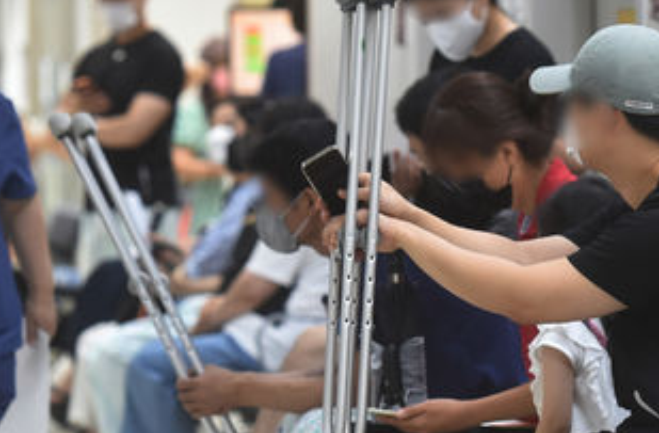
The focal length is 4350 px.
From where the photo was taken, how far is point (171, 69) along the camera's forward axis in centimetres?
1602

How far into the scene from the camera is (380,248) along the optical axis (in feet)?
27.1

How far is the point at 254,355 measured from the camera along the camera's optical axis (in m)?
13.0

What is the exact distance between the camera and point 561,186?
9.25 m

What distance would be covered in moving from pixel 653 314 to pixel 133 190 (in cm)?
855

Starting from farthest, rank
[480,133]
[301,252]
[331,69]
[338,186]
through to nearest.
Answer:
[331,69] > [301,252] > [480,133] > [338,186]

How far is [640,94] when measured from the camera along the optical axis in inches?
298

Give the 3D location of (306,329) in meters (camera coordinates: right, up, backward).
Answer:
(-0.07, -0.31, -12.08)

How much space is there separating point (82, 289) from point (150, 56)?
96cm

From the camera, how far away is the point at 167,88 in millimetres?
15989

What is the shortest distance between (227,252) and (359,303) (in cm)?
768

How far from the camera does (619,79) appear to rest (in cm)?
757

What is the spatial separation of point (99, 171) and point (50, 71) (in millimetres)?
23468

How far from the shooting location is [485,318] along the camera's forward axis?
9.01 meters

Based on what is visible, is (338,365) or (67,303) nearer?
(338,365)

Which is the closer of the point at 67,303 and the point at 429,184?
the point at 429,184

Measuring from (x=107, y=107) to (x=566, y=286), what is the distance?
28.8 ft

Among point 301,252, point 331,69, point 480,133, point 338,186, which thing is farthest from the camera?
point 331,69

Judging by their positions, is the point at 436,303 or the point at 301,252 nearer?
the point at 436,303

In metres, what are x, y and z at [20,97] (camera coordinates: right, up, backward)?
(-2.82, 1.09, -39.69)

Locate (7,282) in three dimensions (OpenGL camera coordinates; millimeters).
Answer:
(-781, -160, -10550)

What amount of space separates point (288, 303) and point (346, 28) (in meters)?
5.10

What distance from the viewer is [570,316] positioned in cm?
748
